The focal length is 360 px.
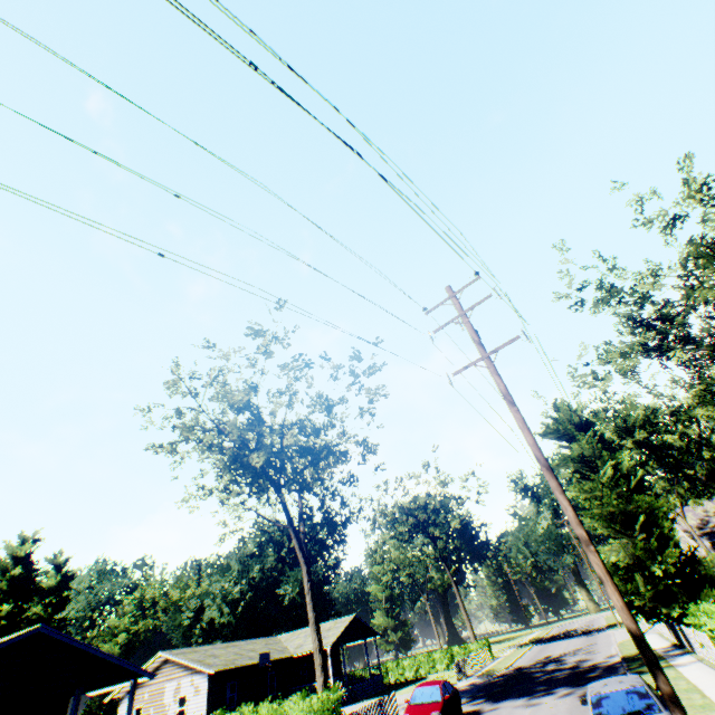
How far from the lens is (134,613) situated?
78500 millimetres

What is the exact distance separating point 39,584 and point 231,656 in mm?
40455

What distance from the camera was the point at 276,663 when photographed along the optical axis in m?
34.3

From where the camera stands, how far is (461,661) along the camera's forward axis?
1259 inches

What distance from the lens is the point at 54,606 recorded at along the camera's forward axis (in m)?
51.0

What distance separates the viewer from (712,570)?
2034 cm

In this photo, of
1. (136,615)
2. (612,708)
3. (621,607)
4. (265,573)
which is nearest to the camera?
(621,607)

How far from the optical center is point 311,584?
2202 centimetres

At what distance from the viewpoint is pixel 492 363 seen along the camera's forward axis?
959 centimetres

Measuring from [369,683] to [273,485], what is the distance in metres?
29.1

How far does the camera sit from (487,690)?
2278 cm

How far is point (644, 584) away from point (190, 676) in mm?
33845

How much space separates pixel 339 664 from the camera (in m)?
41.6

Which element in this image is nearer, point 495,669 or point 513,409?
point 513,409

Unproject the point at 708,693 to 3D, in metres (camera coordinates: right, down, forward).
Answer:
(12.12, 11.58, 12.34)

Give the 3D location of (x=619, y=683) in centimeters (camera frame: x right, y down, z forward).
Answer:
(658, 818, 898)

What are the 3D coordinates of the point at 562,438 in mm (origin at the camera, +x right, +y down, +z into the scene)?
(16271, 6429, 28375)

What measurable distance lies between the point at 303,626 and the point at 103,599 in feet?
183

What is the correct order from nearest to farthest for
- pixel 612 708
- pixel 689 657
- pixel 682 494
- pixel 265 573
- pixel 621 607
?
pixel 621 607 < pixel 612 708 < pixel 689 657 < pixel 682 494 < pixel 265 573

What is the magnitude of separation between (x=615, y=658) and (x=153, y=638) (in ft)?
307

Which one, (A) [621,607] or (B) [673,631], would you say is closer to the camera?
(A) [621,607]

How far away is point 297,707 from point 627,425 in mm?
51239
